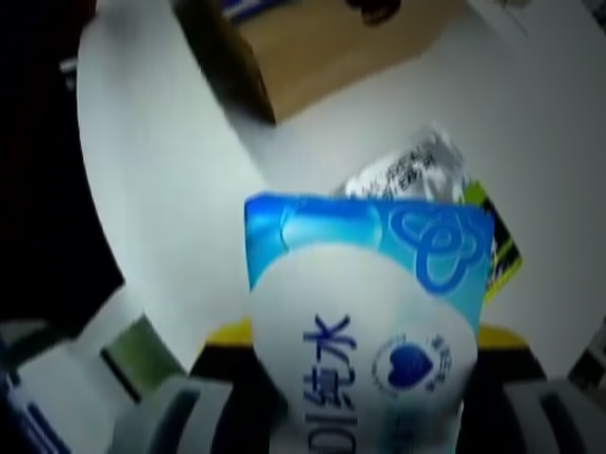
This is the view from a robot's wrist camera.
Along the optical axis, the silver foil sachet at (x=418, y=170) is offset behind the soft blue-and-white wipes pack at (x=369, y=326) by 11.9 cm.
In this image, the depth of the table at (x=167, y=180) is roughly 19.8 cm.
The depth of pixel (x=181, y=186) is 19.7 cm.
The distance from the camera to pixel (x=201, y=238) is 19.7 cm.
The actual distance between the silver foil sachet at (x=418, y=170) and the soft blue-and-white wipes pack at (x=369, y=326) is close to 15.7 cm.
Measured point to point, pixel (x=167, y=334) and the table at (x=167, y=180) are 13.6 cm apart.
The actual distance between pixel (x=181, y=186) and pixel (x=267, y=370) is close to 17.1 cm.
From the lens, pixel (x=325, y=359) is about 6.8 cm away.
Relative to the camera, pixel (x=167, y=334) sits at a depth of 19.9 cm.
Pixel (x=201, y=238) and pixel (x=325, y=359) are 15.8 cm apart.
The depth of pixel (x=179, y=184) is 19.8 cm.
